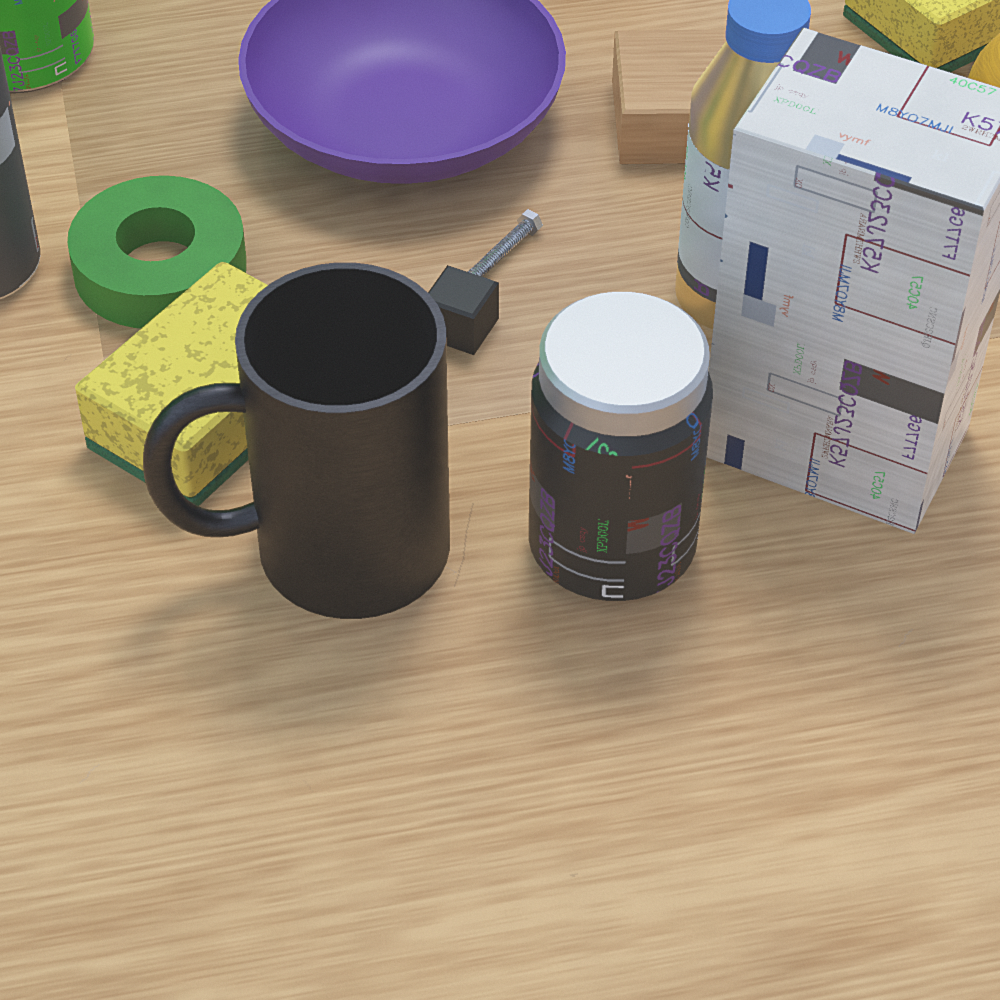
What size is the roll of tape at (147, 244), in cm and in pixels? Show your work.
Actual size ≈ 7.3 cm
Edge pixels: (75, 284), (230, 201)
Apparent size = √((230 - 75)² + (284 - 201)²) = 176 px
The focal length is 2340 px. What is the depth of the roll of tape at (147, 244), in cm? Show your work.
Distance = focal length · actual size / apparent size = 2340 · 7.3 / 176 = 97.1 cm
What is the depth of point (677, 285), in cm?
94.6
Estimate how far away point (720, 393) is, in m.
0.864
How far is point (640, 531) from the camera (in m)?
0.812
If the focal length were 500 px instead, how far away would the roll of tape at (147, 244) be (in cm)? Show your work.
Distance = focal length · actual size / apparent size = 500 · 7.3 / 176 = 20.7 cm
